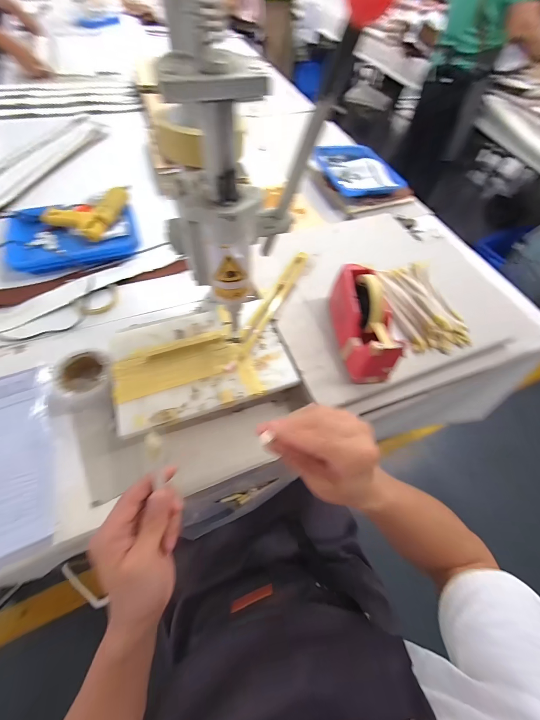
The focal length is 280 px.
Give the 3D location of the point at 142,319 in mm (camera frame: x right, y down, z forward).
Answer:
(-283, -90, 627)

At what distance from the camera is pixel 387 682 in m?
0.225

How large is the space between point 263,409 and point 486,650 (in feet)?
1.258

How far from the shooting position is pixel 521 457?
1540mm

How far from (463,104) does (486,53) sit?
6.59 inches

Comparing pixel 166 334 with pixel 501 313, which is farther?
pixel 501 313

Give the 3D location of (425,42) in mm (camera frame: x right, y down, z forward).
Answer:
(819, -1666, 1480)

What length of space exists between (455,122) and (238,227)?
1.775 m

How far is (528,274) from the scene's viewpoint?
1227 millimetres

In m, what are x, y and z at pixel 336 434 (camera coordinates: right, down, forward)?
(0.059, 0.066, 0.248)

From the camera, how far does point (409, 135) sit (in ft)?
5.108

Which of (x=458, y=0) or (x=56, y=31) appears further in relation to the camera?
(x=56, y=31)

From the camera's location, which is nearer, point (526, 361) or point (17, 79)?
point (526, 361)

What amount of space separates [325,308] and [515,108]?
1.615 meters

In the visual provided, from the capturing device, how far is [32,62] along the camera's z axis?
3.635 ft

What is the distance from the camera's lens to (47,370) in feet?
1.689

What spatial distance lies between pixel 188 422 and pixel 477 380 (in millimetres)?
632

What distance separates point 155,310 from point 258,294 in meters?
0.250

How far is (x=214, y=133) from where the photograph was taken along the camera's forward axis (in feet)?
0.773

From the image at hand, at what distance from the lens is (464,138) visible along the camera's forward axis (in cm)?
143.1

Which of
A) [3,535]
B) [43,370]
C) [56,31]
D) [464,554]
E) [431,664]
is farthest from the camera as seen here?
[56,31]

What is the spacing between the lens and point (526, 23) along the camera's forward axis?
140.2 centimetres

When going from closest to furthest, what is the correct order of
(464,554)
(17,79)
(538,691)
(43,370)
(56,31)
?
1. (538,691)
2. (464,554)
3. (43,370)
4. (17,79)
5. (56,31)
